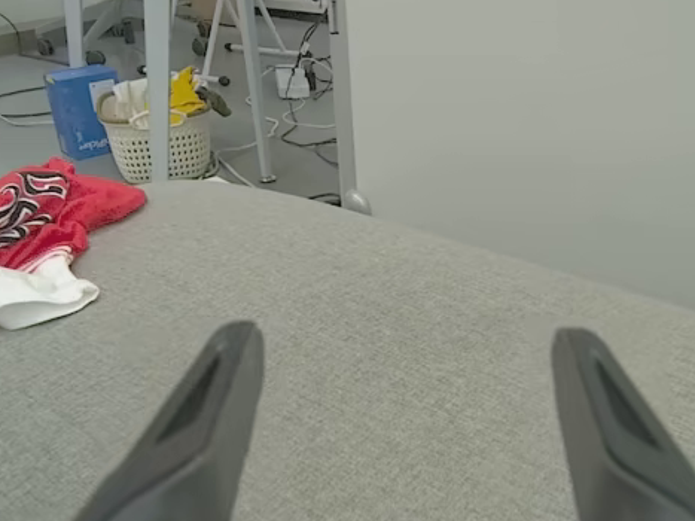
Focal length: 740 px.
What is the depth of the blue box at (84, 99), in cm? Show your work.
Real span ≈ 20.7 cm
Opposite edges: (80, 68), (92, 156)
Span in pixels = √((92 - 80)² + (156 - 68)²) = 89 px
Distance = focal length · real span / span in pixels = 740 · 20.7 / 89 = 172.1 cm
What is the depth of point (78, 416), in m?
0.315
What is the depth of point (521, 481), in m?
0.266
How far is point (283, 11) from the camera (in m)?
3.225
